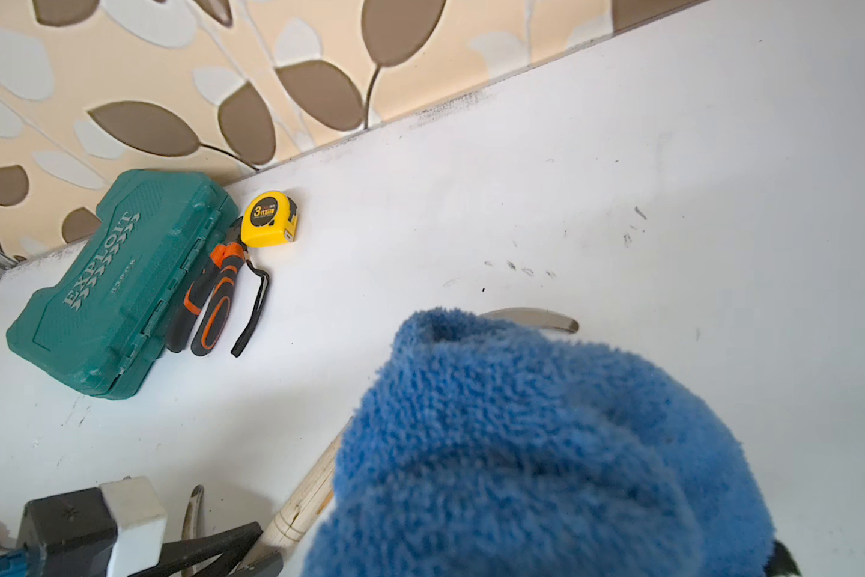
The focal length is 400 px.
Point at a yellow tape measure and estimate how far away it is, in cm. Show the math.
Location: (271, 213)
Opposite edges: (243, 219), (297, 219)
Size in pixels = 297 - 243 = 54 px
Actual size ~ 6.0 cm
Depth = focal length * actual size / size in pixels = 400 * 6.0 / 54 = 44.4 cm
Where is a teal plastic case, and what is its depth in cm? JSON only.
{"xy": [86, 330], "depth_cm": 40.0}
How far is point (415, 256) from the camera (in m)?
0.365
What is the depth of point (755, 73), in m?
0.320
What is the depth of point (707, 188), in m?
0.295
